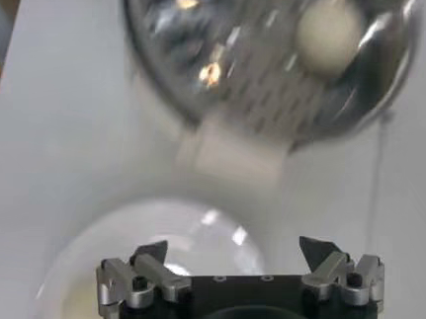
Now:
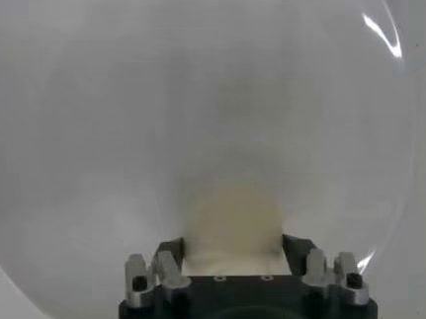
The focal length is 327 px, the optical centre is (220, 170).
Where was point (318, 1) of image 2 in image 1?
[228, 255]
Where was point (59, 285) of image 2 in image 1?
out of view
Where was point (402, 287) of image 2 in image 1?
out of view
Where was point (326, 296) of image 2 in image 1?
on the gripper
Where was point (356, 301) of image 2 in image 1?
on the gripper
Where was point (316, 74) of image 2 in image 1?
hidden
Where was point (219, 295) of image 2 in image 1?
on the gripper
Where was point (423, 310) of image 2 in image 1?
out of view
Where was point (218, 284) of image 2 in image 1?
on the gripper
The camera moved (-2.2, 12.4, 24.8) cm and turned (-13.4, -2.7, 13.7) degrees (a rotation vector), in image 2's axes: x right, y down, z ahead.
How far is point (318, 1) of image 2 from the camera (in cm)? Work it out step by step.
In image 1: (228, 255)
Lens distortion: small
Without the rotation = (228, 255) rotated by (13.4, 2.7, -13.7) degrees = (253, 172)
Parallax in y = 172 - 1 = 171 px
Pixels from centre = 172 - 170 = 2 px
Depth = (focal length * move down - pixels from centre * move ahead) / parallax = (327 * 12.4 - 2 * 24.8) / 171 = (4054.8 - 49.6) / 171 = 4005.2 / 171 = 23.4 cm
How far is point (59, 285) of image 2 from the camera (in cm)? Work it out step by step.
In image 1: out of view, so can't triangulate
Depth ≈ 19.9 cm
